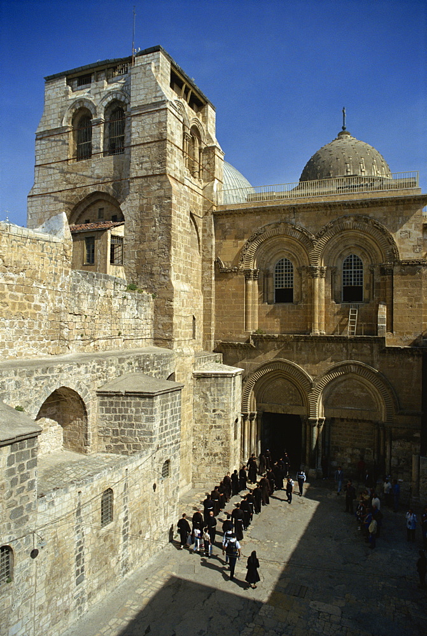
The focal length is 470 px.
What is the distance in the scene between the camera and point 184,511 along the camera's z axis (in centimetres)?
1291

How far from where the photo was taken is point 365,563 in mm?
10672

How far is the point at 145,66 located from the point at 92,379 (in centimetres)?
1067

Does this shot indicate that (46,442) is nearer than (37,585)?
No

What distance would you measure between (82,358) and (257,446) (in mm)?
8894

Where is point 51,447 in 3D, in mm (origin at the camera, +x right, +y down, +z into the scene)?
(-3522, 2811, 10109)

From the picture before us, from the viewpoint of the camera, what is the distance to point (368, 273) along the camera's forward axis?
53.5 ft

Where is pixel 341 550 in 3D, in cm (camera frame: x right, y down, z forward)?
(308, 561, 1123)

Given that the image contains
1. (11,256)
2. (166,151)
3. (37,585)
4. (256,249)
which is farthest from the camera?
(256,249)

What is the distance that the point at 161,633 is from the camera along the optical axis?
26.2 feet

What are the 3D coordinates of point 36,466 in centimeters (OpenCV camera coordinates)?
(-272, 228, 716)

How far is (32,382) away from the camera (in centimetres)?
861

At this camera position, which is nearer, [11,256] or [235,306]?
[11,256]

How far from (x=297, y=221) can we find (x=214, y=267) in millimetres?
3516

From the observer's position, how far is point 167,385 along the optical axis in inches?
443

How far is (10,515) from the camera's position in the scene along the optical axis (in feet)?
22.1

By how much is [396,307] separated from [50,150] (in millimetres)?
13270

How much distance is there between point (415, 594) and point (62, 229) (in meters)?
10.8

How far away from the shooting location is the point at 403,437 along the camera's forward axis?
15086mm

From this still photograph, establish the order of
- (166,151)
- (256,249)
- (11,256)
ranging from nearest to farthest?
(11,256) → (166,151) → (256,249)

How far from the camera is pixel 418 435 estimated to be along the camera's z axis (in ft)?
48.9

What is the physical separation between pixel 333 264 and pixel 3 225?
37.0 feet

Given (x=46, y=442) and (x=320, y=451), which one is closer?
(x=46, y=442)
